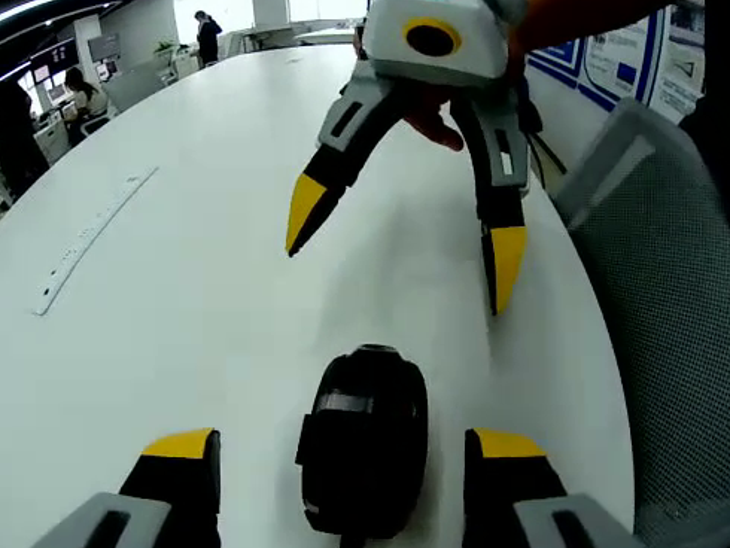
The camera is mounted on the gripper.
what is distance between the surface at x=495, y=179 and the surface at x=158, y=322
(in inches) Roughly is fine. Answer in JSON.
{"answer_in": 10}
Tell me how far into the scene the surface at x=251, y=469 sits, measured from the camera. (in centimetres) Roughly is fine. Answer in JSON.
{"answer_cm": 15}
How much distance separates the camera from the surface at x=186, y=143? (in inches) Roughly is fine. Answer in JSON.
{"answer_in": 18}
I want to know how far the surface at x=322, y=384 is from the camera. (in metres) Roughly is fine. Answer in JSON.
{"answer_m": 0.11}
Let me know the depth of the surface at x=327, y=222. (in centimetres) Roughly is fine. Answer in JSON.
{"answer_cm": 30}
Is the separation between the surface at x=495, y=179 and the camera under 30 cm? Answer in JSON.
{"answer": true}
